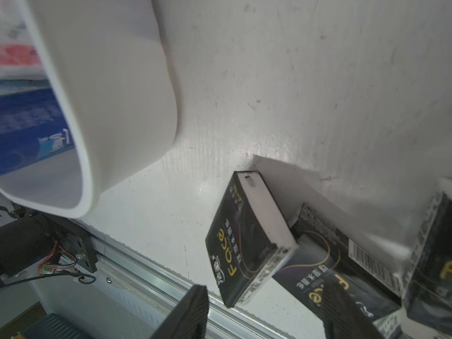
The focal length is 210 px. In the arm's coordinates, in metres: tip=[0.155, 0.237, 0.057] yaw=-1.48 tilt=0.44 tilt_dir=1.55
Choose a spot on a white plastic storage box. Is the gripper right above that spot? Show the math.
White plastic storage box: at (88, 15)
Spot straight below the gripper: (260, 278)
Gap right in the image ≈ -0.069 m
Gap up in the image ≈ 0.102 m
Image right, in the arm's axes = (cos(yaw), sin(yaw)) = (cos(-1.48), sin(-1.48)) = (0.091, -0.996)
Image up, in the arm's axes = (-sin(yaw), cos(yaw)) = (0.996, 0.091)
Move = gap right × image right + gap up × image up = -0.069 × (0.091, -0.996) + 0.102 × (0.996, 0.091) = (0.095, 0.078) m
New position = tip + move = (0.155, 0.237) + (0.095, 0.078) = (0.250, 0.315) m
Distance to move = √(0.095² + 0.078²) = 0.123 m
Lined up (within 0.02 m)? 0.123 ≥ 0.02, so no
